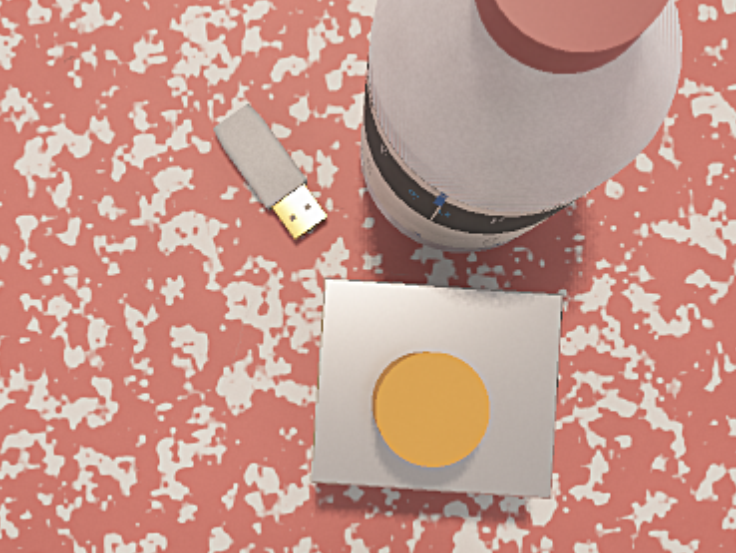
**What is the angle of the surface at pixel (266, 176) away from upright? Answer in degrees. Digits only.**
89

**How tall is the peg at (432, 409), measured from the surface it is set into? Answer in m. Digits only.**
0.03

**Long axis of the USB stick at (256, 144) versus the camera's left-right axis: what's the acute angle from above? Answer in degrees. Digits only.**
54

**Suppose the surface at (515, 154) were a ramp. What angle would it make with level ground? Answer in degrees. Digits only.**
61

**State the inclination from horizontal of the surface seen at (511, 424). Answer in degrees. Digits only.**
0

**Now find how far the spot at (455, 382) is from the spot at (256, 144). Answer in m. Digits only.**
0.11

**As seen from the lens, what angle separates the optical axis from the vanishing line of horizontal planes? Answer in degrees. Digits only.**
86

